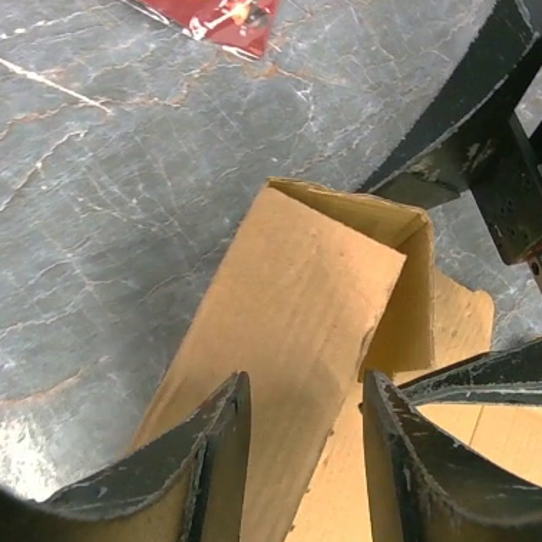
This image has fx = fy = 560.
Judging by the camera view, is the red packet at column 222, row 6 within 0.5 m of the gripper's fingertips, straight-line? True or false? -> true
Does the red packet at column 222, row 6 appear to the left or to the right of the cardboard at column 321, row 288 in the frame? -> left
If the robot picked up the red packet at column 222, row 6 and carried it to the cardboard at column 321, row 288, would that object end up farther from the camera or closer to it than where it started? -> closer
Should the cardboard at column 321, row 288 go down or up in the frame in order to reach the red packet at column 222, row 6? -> up
